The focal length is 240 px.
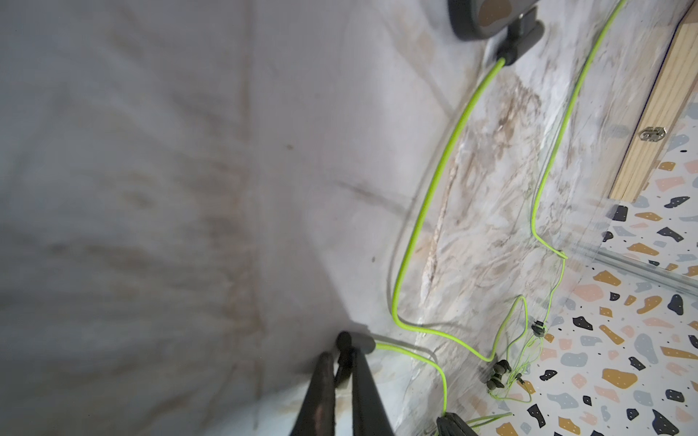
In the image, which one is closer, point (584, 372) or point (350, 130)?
point (350, 130)

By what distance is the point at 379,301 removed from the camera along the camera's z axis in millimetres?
102

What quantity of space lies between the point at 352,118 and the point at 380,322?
0.267 ft

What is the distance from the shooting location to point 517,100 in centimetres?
10.7

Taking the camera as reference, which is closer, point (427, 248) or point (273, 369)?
point (273, 369)

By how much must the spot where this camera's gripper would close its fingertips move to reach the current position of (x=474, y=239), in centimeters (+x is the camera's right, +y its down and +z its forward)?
(7.2, -4.4, 4.1)

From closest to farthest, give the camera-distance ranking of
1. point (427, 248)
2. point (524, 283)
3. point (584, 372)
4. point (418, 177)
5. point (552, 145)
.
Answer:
1. point (418, 177)
2. point (427, 248)
3. point (552, 145)
4. point (524, 283)
5. point (584, 372)

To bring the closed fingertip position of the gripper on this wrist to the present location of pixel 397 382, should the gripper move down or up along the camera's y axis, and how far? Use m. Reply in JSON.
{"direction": "down", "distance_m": 0.036}

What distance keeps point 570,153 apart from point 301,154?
0.22 metres

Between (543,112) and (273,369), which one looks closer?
(273,369)

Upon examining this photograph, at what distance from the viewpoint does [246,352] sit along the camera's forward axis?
7.0 cm

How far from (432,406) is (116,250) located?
0.831 ft

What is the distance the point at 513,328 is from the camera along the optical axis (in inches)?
12.19

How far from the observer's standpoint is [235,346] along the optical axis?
6.7cm

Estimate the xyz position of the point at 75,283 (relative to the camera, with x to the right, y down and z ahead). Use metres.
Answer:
(-0.047, 0.009, 0.042)

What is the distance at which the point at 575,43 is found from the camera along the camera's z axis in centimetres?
11.9

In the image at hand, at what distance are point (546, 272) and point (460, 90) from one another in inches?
12.83

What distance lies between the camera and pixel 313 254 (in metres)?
0.07

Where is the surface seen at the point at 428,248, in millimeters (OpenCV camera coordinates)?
(37, 9, 109)

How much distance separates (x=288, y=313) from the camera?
0.07 m

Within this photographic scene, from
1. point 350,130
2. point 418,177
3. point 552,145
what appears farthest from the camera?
point 552,145

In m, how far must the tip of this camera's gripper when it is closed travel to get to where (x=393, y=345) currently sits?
0.04

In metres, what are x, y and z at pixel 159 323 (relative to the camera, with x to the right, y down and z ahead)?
(-0.040, 0.020, 0.053)

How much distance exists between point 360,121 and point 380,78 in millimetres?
11

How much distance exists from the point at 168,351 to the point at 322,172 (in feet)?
0.18

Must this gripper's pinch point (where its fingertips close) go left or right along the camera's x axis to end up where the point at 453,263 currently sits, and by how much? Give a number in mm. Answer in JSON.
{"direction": "right", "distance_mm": 58}

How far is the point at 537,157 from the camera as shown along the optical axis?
0.477ft
